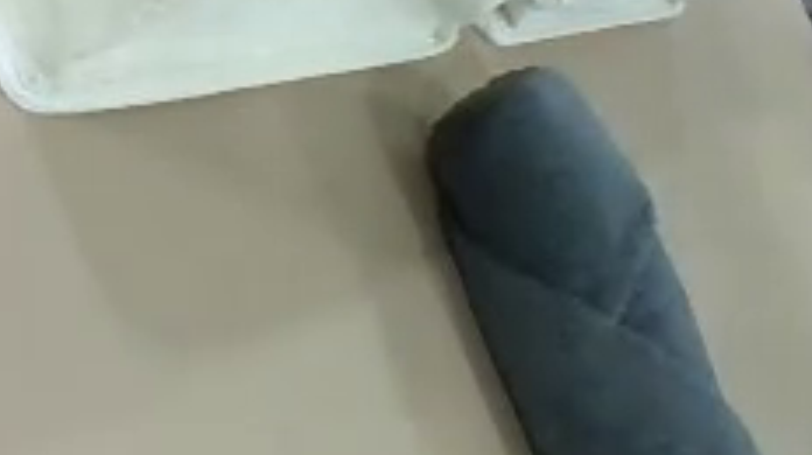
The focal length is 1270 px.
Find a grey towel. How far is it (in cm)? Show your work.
Position in the image: (589, 309)
Edges: (493, 362), (680, 282)
Span in the image = √((680 - 493)² + (362 - 282)²) = 203 px
Actual span ≈ 8.9 cm
Depth = focal length · actual span / span in the image = 1270 · 8.9 / 203 = 55.7 cm
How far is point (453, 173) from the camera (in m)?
0.549
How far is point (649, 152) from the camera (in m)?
0.749
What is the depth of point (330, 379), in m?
0.486
